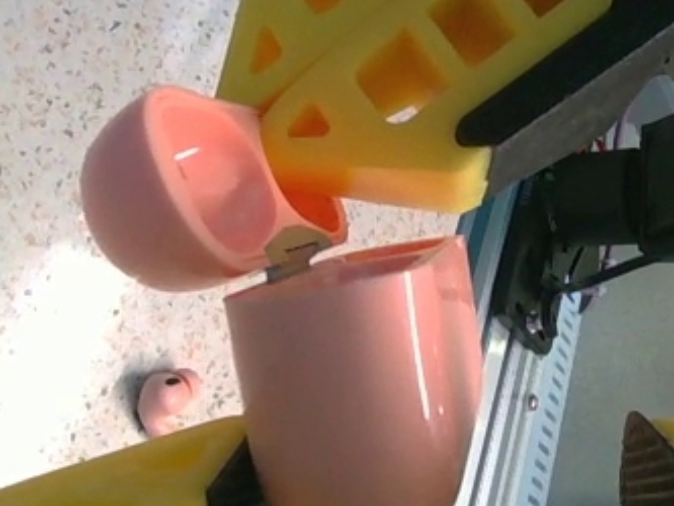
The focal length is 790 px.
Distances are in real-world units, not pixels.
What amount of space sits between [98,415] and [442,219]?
214mm

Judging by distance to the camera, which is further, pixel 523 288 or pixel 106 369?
pixel 523 288

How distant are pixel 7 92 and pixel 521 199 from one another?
31.8cm

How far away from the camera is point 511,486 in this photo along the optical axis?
0.47 m

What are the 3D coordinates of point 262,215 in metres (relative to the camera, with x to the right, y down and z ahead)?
(-0.009, -0.005, 0.099)

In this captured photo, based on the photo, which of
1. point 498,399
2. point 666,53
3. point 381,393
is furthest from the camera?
point 498,399

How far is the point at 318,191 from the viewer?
10.9 centimetres

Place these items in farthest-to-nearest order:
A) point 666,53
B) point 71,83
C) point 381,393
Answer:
point 71,83 → point 666,53 → point 381,393

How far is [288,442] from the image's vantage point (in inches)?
3.17

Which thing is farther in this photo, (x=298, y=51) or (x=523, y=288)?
(x=523, y=288)

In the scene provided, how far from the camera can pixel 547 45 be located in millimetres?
93

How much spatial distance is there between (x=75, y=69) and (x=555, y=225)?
32.4 cm

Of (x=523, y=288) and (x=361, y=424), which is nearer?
(x=361, y=424)

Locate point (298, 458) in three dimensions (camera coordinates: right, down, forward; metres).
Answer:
(-0.003, 0.020, 0.081)

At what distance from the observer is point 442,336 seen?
8.2 centimetres

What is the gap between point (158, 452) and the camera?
3.41 inches

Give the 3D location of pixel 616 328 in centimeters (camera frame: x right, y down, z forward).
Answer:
(22.6, 6.2, 62.3)

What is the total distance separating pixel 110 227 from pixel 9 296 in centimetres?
17.4

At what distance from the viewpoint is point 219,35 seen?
0.31 m

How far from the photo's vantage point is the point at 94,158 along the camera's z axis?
90 millimetres

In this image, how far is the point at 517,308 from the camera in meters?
0.47

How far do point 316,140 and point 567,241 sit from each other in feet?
1.40

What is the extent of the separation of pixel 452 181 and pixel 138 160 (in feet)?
0.12
